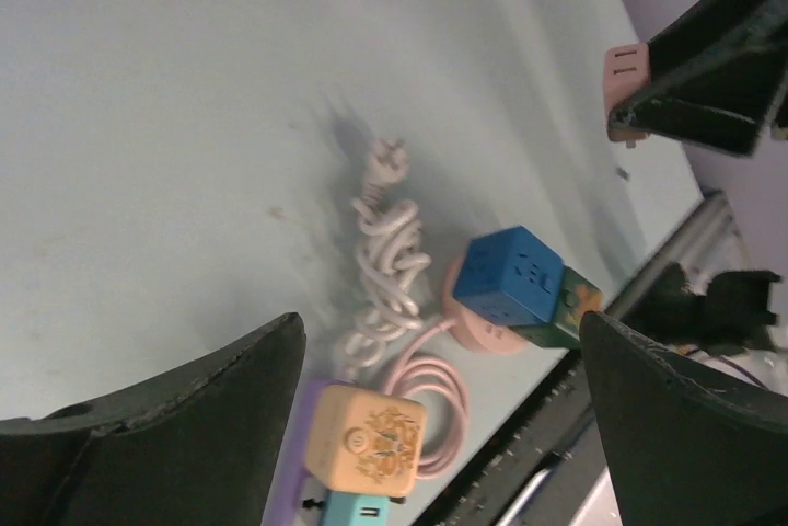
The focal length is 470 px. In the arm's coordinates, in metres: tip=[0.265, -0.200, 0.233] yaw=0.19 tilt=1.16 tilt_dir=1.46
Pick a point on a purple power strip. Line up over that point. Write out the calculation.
Purple power strip: pixel (289, 479)
Spot straight below the gripper: (266, 336)
Gap right in the picture ≈ 0.016 m
Gap up in the picture ≈ -0.095 m
Picture right, in the arm's axes = (cos(yaw), sin(yaw)) = (cos(0.19), sin(0.19)) = (0.982, 0.189)
Picture up, in the arm's axes = (-sin(yaw), cos(yaw)) = (-0.189, 0.982)
Move = gap right × picture right + gap up × picture up = 0.016 × (0.982, 0.189) + (-0.095) × (-0.189, 0.982) = (0.034, -0.090) m
Goal = tip + move = (0.265, -0.200) + (0.034, -0.090) = (0.299, -0.290) m
Distance to move = √(0.034² + (-0.090)²) = 0.096 m
Already lined up (within 0.02 m)? 0.096 ≥ 0.02, so no
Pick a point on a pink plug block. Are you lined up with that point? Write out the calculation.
Pink plug block: pixel (627, 71)
Spot straight below the gripper: (266, 336)
Gap right in the picture ≈ 0.145 m
Gap up in the picture ≈ 0.150 m
Picture right, in the arm's axes = (cos(yaw), sin(yaw)) = (cos(0.19), sin(0.19)) = (0.982, 0.189)
Picture up, in the arm's axes = (-sin(yaw), cos(yaw)) = (-0.189, 0.982)
Move = gap right × picture right + gap up × picture up = 0.145 × (0.982, 0.189) + 0.150 × (-0.189, 0.982) = (0.114, 0.175) m
Goal = tip + move = (0.265, -0.200) + (0.114, 0.175) = (0.379, -0.025) m
Distance to move = √(0.114² + 0.175²) = 0.209 m
Lined up (within 0.02 m)? 0.209 ≥ 0.02, so no
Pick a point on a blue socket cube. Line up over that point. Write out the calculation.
Blue socket cube: pixel (508, 285)
Spot straight below the gripper: (266, 336)
Gap right in the picture ≈ 0.150 m
Gap up in the picture ≈ 0.037 m
Picture right, in the arm's axes = (cos(yaw), sin(yaw)) = (cos(0.19), sin(0.19)) = (0.982, 0.189)
Picture up, in the arm's axes = (-sin(yaw), cos(yaw)) = (-0.189, 0.982)
Move = gap right × picture right + gap up × picture up = 0.150 × (0.982, 0.189) + 0.037 × (-0.189, 0.982) = (0.140, 0.065) m
Goal = tip + move = (0.265, -0.200) + (0.140, 0.065) = (0.405, -0.135) m
Distance to move = √(0.140² + 0.065²) = 0.154 m
Already lined up (within 0.02 m)? 0.154 ≥ 0.02, so no
